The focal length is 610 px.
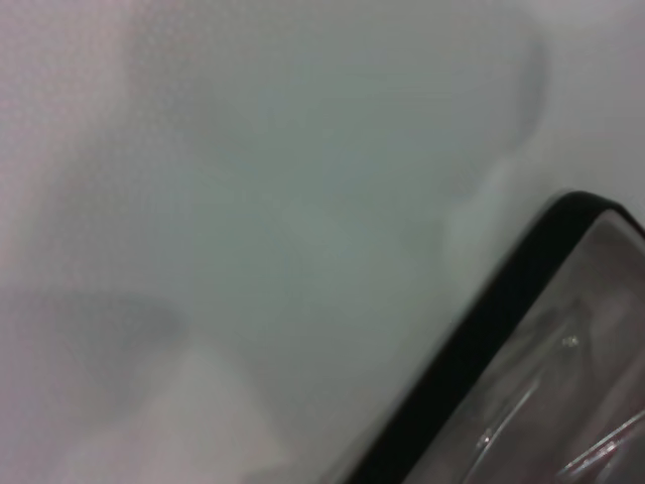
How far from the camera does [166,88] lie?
114mm

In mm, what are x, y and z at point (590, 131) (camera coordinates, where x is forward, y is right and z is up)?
(167, 71, 30)

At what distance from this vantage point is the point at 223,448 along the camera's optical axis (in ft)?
0.52

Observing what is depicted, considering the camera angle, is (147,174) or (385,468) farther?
(385,468)

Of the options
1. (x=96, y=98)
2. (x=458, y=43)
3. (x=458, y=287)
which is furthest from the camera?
(x=458, y=287)

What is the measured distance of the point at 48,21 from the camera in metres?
0.10

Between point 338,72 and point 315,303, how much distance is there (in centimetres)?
5.6

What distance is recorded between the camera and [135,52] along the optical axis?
109mm

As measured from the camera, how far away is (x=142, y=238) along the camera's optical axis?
124mm

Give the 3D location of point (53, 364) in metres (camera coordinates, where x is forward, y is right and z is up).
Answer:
(0.127, -0.057, -0.025)

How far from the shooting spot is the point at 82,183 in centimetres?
11.4

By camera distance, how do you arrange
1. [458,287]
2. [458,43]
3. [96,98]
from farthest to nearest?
[458,287], [458,43], [96,98]

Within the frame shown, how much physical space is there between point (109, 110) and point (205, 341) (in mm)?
57

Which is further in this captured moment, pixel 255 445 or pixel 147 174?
pixel 255 445

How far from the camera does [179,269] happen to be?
0.429 feet

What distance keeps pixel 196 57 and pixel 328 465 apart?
0.12 m

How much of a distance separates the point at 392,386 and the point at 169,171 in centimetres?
9.4

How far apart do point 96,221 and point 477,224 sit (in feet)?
0.32

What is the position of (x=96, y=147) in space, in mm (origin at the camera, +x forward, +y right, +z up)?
(113, -43, 18)

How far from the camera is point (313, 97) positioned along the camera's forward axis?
0.13 metres

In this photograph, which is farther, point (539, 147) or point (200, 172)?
point (539, 147)

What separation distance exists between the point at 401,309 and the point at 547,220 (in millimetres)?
49

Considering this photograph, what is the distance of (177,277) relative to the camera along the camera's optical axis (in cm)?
13.1
